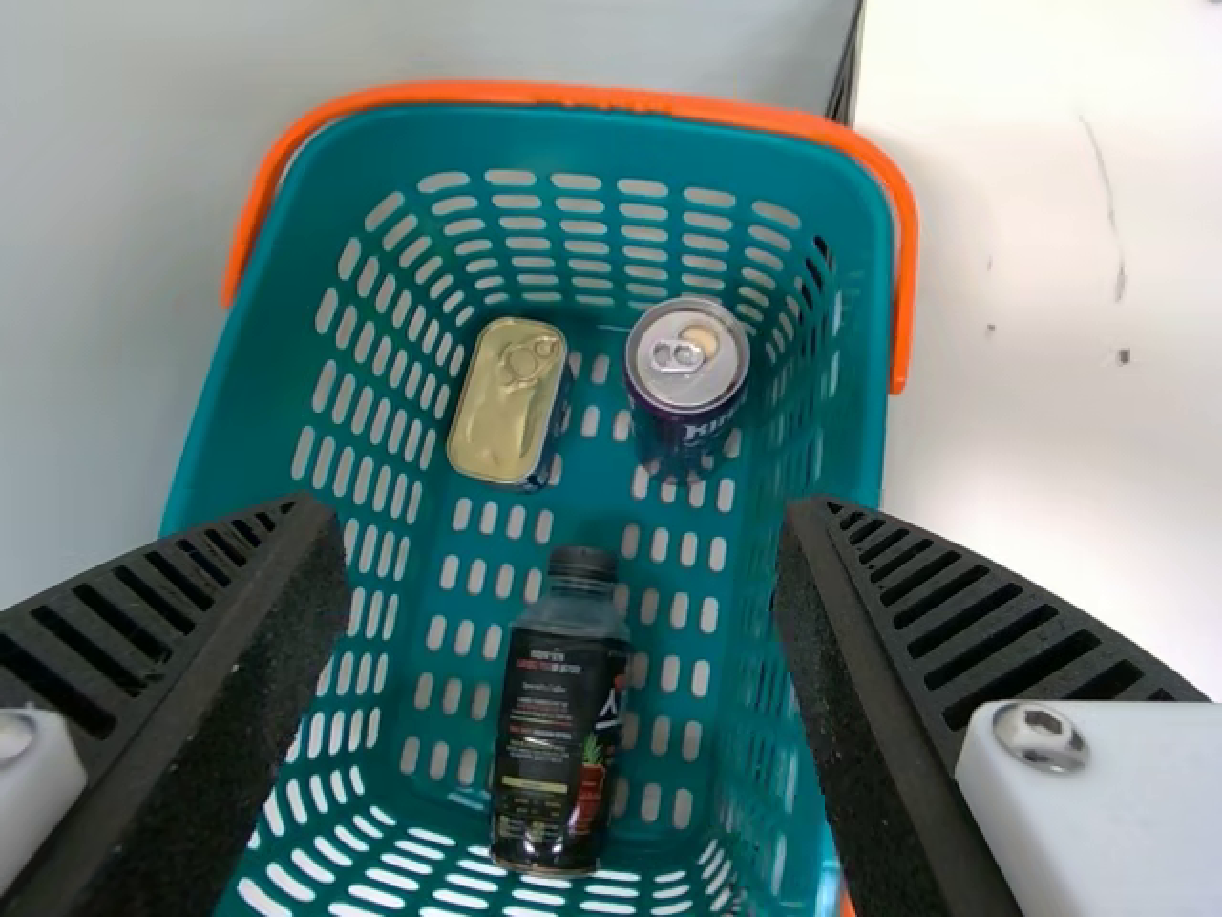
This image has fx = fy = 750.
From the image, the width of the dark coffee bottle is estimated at 6.1 centimeters.
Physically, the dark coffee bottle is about 16.2 centimeters in length.
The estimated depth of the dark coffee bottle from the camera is 37.4 centimeters.
